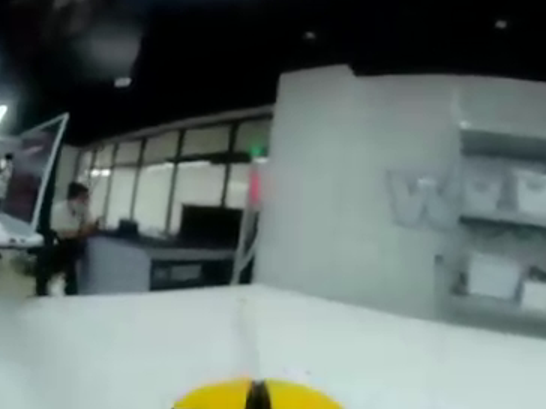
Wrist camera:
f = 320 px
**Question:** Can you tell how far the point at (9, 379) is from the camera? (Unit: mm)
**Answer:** 228 mm

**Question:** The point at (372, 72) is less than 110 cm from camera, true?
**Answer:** no

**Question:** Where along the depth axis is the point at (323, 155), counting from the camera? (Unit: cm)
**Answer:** 284.8 cm

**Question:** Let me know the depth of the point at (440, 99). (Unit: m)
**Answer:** 2.357 m

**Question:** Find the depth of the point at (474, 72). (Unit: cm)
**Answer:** 220.8 cm

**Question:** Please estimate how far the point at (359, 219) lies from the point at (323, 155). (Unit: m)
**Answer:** 0.685 m

